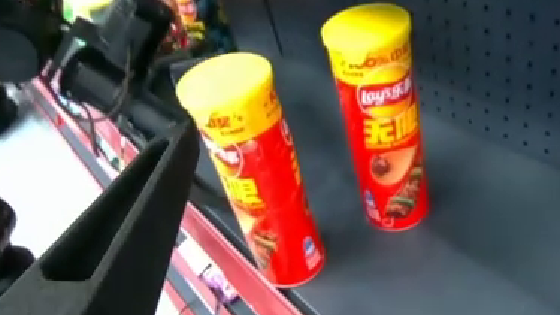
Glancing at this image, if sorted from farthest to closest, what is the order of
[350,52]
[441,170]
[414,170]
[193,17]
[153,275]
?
[193,17]
[441,170]
[414,170]
[350,52]
[153,275]

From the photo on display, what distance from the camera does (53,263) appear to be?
8.7cm

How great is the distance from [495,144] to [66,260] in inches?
20.45

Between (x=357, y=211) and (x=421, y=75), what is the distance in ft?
0.653

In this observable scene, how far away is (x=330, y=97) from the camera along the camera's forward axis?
2.265ft

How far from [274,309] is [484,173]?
0.254 metres

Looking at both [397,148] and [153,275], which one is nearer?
[153,275]

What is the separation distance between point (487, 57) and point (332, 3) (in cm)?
25.6

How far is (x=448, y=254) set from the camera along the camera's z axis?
0.430m

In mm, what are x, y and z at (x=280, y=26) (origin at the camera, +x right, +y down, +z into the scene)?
(3, -213, 807)

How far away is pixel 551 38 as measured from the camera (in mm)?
420

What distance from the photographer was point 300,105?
700 millimetres

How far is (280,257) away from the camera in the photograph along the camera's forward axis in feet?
1.383

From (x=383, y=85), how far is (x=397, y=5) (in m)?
0.251

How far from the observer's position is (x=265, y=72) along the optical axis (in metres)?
0.336

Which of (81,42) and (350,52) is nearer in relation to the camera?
(350,52)

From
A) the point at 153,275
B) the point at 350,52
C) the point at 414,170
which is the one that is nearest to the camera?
the point at 153,275

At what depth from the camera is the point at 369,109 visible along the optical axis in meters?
0.379

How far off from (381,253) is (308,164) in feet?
0.552

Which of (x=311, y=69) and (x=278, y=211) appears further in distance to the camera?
(x=311, y=69)

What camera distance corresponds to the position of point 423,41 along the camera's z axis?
1.839 ft

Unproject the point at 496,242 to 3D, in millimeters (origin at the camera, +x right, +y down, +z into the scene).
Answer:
(196, 78, 425)

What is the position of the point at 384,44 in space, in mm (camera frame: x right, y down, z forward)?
(75, -80, 343)
